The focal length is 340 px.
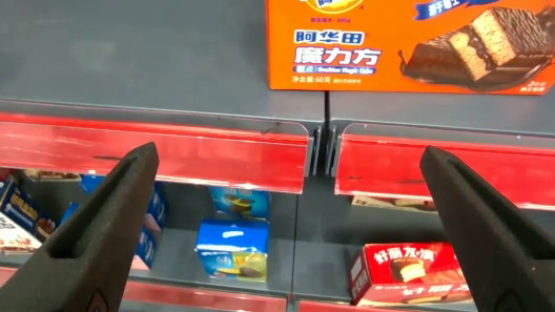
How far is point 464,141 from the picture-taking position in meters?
0.202

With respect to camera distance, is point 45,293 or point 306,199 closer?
point 45,293

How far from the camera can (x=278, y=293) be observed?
543 millimetres

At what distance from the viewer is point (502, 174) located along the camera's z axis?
20.7 centimetres

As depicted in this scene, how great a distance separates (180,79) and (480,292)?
0.203 metres

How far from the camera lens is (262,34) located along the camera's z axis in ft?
0.830

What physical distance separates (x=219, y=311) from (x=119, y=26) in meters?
0.459

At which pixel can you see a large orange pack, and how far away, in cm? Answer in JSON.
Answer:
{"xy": [416, 29], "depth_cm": 18.5}

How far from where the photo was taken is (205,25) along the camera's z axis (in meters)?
0.259

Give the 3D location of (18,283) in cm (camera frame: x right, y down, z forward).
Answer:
(-5.3, 2.6, 6.7)

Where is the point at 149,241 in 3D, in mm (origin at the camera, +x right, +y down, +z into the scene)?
(-209, 139, 548)

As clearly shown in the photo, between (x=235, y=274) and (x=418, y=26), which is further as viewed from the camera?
(x=235, y=274)

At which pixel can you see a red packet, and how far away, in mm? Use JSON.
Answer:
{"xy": [411, 271], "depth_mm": 453}

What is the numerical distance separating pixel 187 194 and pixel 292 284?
0.820 feet

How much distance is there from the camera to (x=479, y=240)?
92mm

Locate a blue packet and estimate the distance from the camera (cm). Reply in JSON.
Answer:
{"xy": [232, 244], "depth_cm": 45.4}

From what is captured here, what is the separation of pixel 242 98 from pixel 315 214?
43.2cm

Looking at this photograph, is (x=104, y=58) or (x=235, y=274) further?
(x=235, y=274)

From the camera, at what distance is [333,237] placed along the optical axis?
0.595 meters

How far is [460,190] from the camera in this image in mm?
101
